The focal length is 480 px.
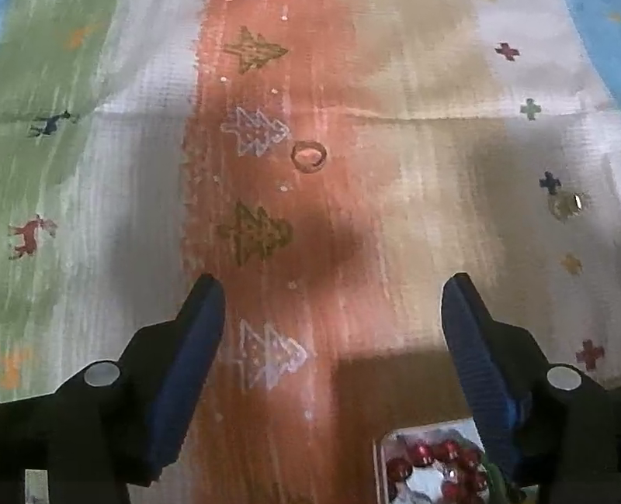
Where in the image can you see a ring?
(309, 155)

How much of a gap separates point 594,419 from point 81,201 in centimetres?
27.0

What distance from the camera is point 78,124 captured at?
27.6 cm

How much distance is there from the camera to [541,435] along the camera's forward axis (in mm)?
73

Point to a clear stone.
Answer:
[567,203]

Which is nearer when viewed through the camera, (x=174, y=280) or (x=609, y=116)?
(x=174, y=280)

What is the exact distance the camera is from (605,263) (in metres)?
0.266

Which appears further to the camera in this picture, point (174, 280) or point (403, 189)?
point (403, 189)

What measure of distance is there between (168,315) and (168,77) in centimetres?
15.7

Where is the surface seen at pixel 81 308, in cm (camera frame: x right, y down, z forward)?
(-12.5, 3.5, 23.9)

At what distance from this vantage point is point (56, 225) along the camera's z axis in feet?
0.834

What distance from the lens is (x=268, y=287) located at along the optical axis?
0.817ft

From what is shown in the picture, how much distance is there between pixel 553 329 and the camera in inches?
9.97

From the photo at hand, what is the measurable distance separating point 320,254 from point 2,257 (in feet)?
0.631

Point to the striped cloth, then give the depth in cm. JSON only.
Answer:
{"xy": [90, 43], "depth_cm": 30.0}

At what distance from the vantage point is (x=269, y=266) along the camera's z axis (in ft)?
0.832

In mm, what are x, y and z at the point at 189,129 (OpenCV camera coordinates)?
(-75, -73, 278)

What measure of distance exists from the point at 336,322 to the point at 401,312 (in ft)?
0.117

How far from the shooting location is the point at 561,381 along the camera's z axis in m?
0.079

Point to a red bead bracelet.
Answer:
[446,464]

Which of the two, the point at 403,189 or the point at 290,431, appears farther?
the point at 403,189
